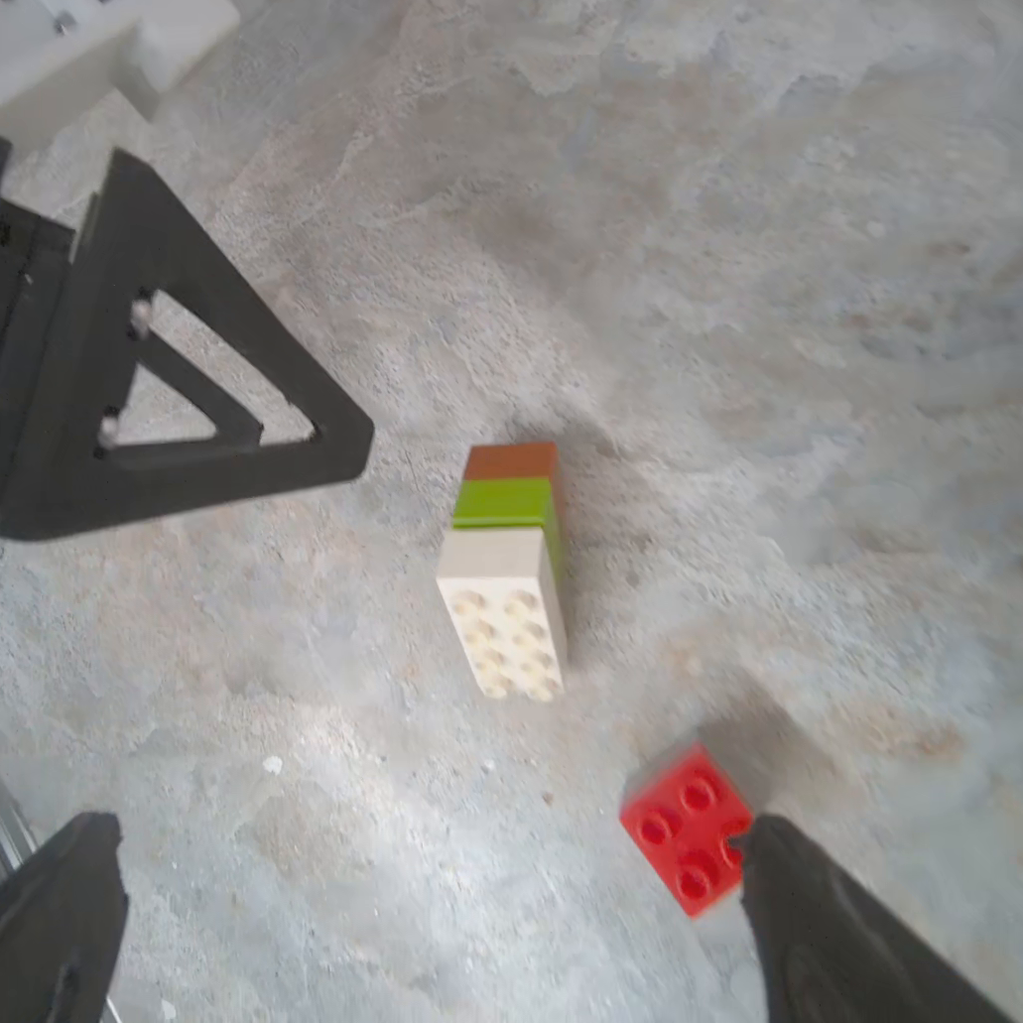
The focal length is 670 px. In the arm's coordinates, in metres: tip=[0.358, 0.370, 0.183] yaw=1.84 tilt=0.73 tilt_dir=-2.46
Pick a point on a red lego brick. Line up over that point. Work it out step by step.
Red lego brick: at (682, 818)
Going straight down, the gripper lands at: (579, 699)
Gap right in the picture ≈ 0.034 m
Gap up in the picture ≈ -0.025 m
Picture right, in the arm's axes = (cos(yaw), sin(yaw)) = (cos(1.84), sin(1.84)) = (-0.266, 0.964)
Picture up, in the arm's axes = (-sin(yaw), cos(yaw)) = (-0.964, -0.266)
Move = gap right · picture right + gap up · picture up = 0.034 · (-0.266, 0.964) + (-0.025) · (-0.964, -0.266) = (0.015, 0.039) m
New position = tip + move = (0.358, 0.370) + (0.015, 0.039) = (0.373, 0.409) m
Length of the move = √(0.015² + 0.039²) = 0.042 m
Lined up before moving (within 0.02 m)? 0.042 ≥ 0.02, so no
